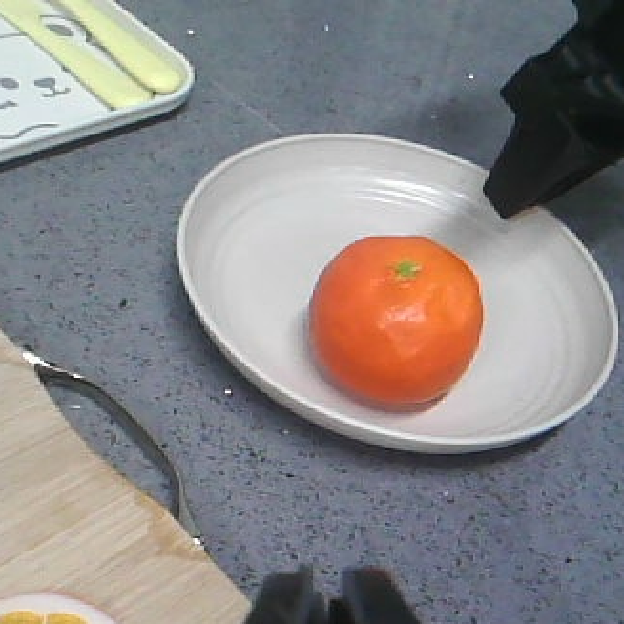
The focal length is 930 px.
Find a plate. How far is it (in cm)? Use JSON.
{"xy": [289, 201], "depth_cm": 46.1}
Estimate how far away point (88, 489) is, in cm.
31.7
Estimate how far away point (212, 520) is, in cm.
34.0
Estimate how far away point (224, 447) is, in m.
0.36
